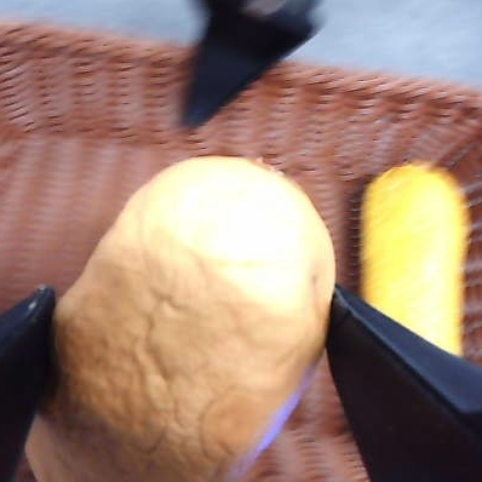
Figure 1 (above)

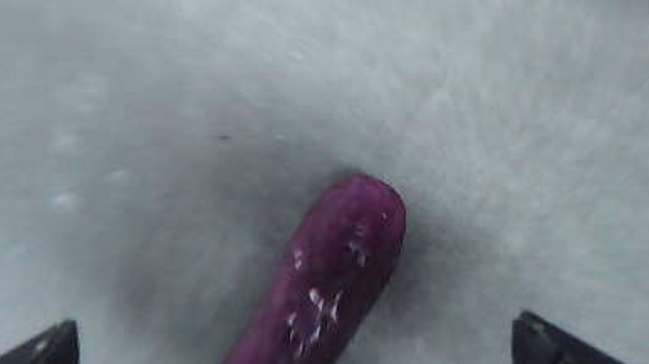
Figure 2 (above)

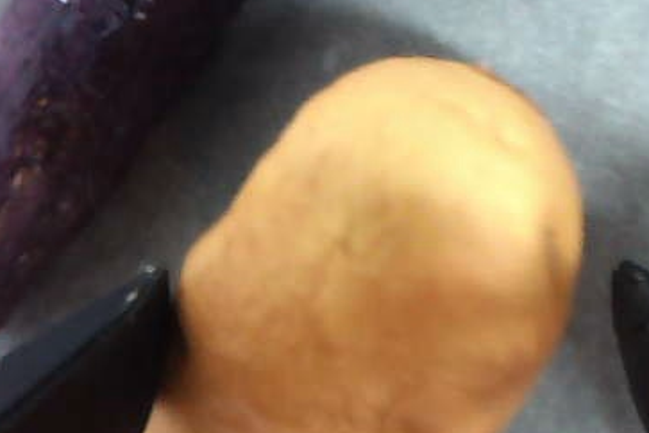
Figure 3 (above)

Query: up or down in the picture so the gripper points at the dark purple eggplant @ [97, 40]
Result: up
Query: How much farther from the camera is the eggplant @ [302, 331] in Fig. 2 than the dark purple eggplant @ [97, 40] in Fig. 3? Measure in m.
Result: 0.126 m
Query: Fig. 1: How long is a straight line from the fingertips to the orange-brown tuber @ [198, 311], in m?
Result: around 0.024 m
